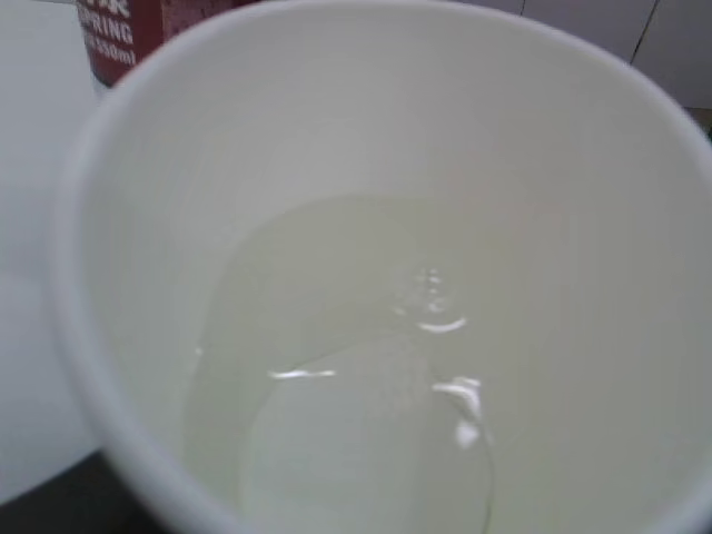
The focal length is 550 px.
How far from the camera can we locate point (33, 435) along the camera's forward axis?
0.198 meters

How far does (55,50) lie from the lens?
40.4 centimetres

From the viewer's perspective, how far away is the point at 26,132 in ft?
1.076

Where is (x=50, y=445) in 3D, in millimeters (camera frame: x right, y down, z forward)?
(-108, 70, 196)

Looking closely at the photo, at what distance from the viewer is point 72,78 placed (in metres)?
0.378

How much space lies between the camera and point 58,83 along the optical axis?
1.213ft

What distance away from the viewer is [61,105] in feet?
1.156

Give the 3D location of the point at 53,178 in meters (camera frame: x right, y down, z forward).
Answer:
(-0.165, -0.038, 0.301)

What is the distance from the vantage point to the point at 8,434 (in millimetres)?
198

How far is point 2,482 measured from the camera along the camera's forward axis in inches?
7.31

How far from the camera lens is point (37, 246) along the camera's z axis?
264mm

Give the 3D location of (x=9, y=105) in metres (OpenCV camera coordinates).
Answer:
(-0.218, -0.090, 0.348)
